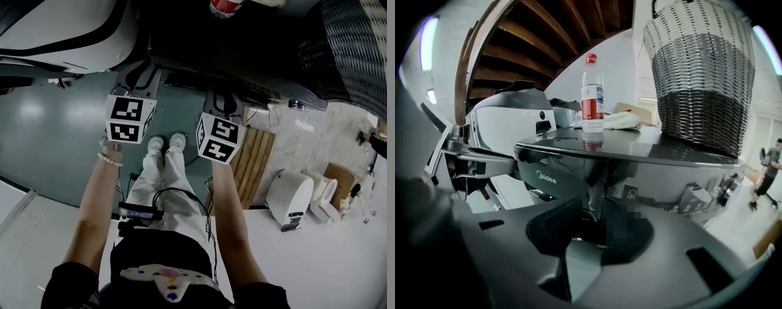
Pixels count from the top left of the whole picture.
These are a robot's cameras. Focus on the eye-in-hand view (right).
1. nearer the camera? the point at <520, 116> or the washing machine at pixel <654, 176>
The closer one is the washing machine at pixel <654, 176>.
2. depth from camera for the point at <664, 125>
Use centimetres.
I'd estimate 24.8 cm.
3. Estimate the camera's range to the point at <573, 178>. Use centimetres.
It's roughly 12.8 cm from the lens.
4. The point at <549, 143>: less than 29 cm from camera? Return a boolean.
True
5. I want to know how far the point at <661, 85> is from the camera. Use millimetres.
I'd say 218 mm.
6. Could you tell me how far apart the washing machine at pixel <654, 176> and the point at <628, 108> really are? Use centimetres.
approx 147.3 cm
